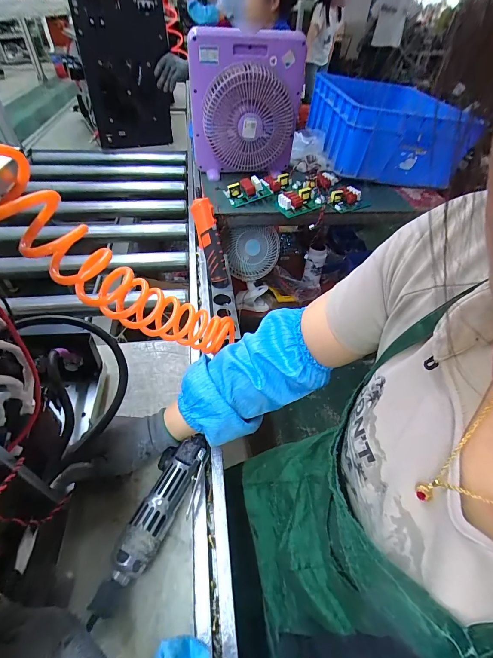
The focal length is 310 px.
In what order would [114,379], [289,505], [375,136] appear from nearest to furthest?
[289,505]
[114,379]
[375,136]

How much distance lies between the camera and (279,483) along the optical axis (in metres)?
0.48

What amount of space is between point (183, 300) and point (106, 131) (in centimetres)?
83.6

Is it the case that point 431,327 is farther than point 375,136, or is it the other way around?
point 375,136

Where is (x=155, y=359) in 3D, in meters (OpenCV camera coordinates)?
(-0.158, 0.054, 0.541)

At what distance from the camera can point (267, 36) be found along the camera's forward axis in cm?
78.9

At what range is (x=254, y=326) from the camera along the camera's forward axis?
117.4 centimetres

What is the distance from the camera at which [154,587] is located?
0.33m

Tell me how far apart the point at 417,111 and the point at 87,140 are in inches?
42.64

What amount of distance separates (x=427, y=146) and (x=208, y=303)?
859 millimetres

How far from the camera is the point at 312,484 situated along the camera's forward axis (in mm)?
444

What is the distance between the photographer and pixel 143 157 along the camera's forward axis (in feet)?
3.84

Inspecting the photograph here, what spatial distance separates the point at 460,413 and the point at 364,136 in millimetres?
1010

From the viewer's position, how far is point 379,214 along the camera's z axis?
927 millimetres

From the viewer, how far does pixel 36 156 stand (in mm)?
1092

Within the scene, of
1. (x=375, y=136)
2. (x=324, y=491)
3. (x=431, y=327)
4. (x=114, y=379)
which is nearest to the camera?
(x=431, y=327)

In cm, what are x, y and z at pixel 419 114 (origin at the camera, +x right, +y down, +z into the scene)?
(49.1, -60.8, 89.1)

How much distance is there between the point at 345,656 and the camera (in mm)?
357

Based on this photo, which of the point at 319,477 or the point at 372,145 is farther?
the point at 372,145

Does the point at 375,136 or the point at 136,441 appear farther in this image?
the point at 375,136

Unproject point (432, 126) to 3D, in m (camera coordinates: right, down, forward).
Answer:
(0.539, -0.587, 0.909)

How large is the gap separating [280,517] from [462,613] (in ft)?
1.07

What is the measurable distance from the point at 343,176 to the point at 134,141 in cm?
77.3
